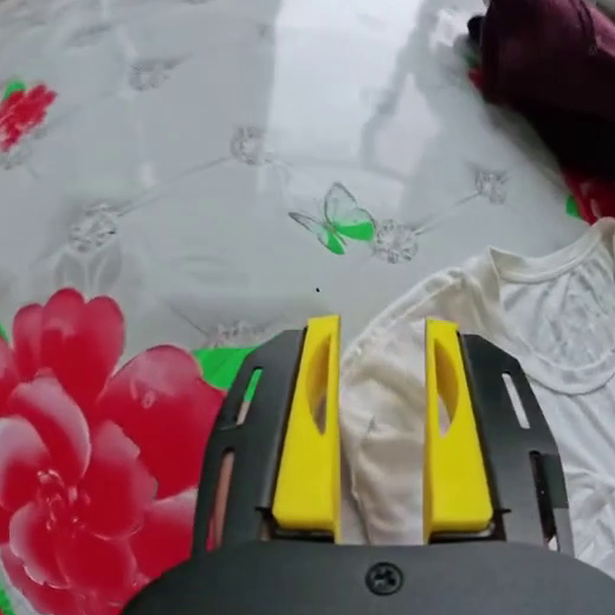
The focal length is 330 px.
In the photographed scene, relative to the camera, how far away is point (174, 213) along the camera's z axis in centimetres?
22.8

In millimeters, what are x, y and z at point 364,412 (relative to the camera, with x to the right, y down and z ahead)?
(35, 67, 205)

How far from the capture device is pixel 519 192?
292 millimetres

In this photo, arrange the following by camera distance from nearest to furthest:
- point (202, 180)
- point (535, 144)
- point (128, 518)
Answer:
point (128, 518) < point (202, 180) < point (535, 144)

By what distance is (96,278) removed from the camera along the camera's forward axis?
20.8 centimetres

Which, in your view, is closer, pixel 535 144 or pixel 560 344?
pixel 560 344

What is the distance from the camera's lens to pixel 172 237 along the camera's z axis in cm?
22.3

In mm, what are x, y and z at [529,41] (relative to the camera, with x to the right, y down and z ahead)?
(231, -319, 253)

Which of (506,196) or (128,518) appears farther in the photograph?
(506,196)

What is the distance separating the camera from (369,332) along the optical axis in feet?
0.733

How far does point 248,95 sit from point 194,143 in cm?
7.2

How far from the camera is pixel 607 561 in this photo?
0.183m

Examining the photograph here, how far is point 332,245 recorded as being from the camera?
23.8cm

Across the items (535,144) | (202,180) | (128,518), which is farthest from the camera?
(535,144)

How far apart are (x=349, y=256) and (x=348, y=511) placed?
0.175 meters

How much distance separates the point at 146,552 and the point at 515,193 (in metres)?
0.439

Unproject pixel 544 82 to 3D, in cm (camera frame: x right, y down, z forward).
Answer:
(25.5, -27.2, 26.6)

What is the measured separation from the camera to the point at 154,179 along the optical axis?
233mm

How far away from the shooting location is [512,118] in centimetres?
32.9

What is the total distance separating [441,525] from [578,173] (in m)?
0.498

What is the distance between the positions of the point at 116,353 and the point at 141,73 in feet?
0.846

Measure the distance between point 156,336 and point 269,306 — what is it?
0.075 metres

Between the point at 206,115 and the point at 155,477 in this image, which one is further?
the point at 206,115
